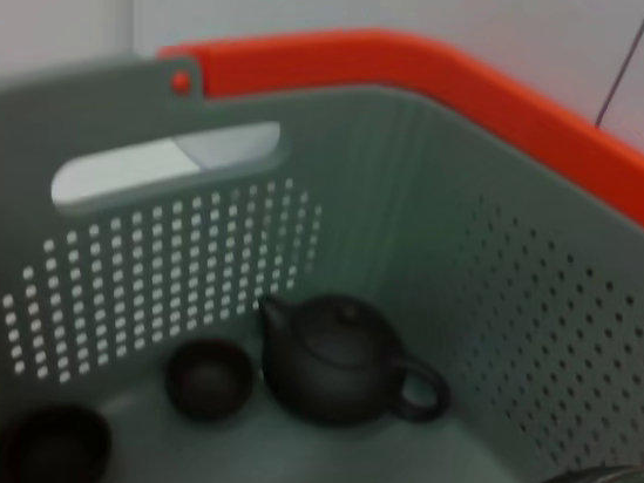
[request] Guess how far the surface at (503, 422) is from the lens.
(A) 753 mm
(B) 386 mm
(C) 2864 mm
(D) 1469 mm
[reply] B
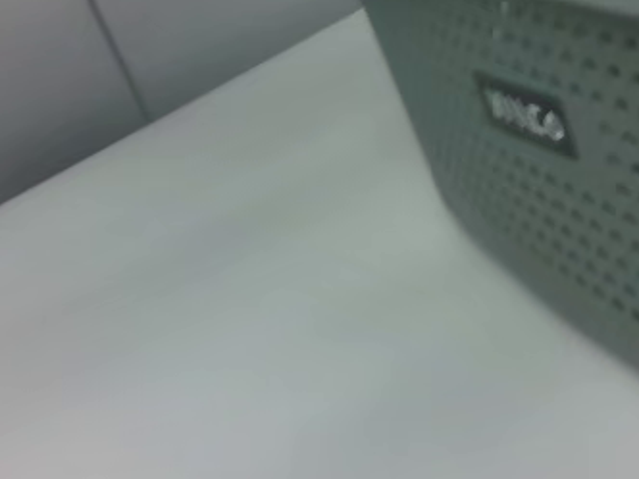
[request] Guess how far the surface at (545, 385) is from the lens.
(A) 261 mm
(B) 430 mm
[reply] B
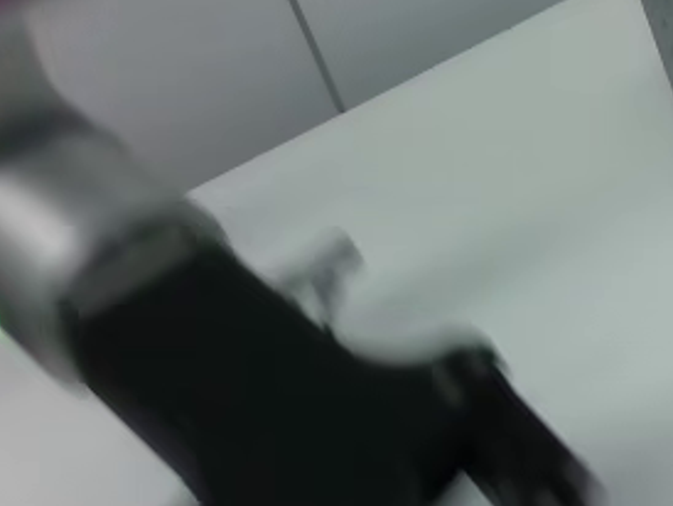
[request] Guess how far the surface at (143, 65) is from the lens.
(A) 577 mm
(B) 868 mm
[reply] B
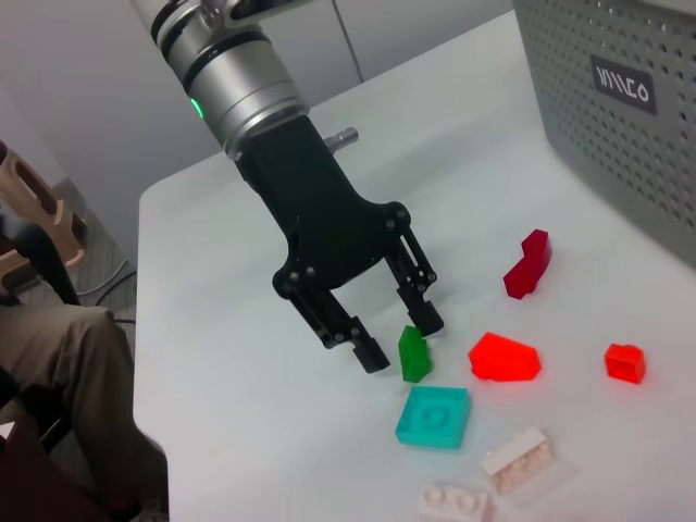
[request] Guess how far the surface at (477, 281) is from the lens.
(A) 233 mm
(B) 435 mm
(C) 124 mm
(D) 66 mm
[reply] B
